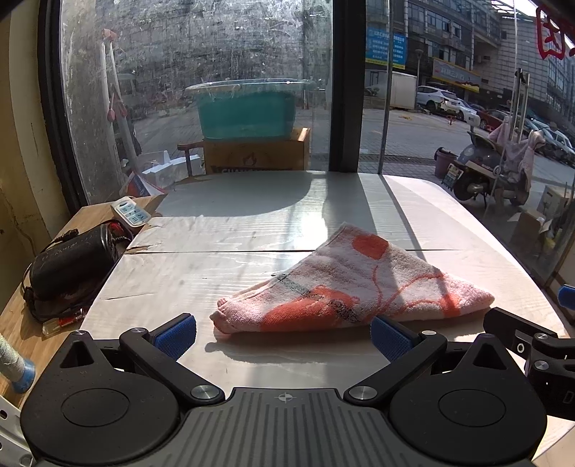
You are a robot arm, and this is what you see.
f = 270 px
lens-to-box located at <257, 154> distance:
28.5 in.
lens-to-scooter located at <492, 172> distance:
73.9 in.
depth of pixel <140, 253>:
14.4 in.
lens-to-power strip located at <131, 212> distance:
19.3 in.
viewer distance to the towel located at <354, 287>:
11.0 in.
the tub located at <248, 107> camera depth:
23.0 in.
